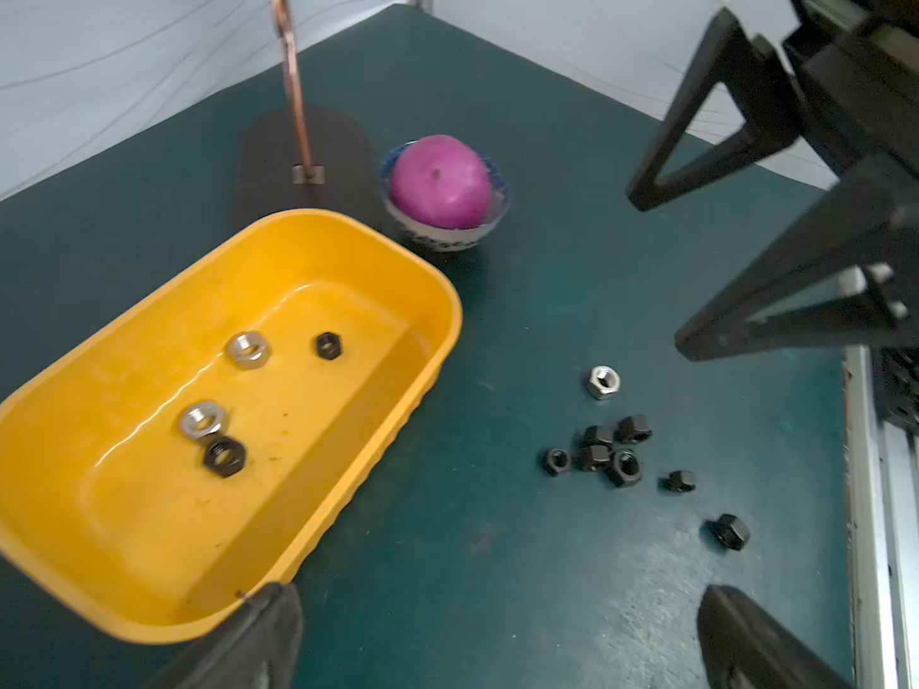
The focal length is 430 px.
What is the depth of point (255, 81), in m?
0.48
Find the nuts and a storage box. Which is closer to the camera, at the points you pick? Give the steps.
Nuts: at (214, 413), depth ≈ 27.9 cm
Storage box: at (160, 513), depth ≈ 25.0 cm
Compare the depths: 25.0 < 27.9
Closer: storage box
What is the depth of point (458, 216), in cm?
34.5
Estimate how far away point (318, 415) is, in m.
0.30
